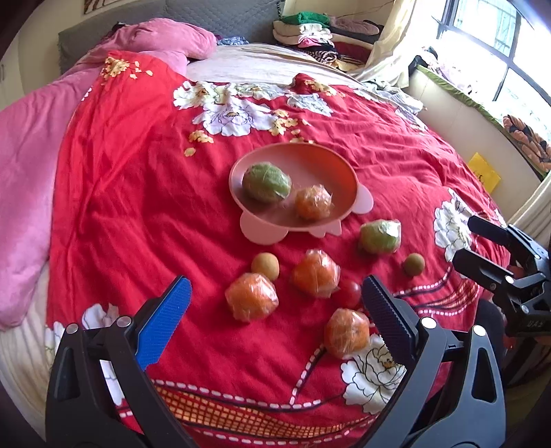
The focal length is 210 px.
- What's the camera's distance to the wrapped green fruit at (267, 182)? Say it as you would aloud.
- Twenty-one centimetres
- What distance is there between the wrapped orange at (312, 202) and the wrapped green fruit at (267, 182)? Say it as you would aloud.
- Five centimetres
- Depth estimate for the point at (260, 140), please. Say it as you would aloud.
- Thirty-one centimetres
